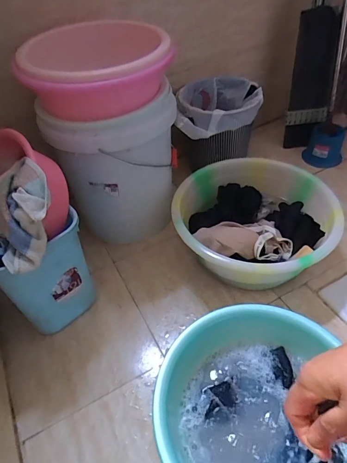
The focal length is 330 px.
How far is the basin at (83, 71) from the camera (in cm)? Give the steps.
Edge pixels: (13, 61), (170, 61)
Actual size ≈ 32.9 cm
Size in the image = 170 - 13 = 157 px
Distance from the camera = focal length × actual size / size in the image = 330 × 32.9 / 157 = 69.2 cm
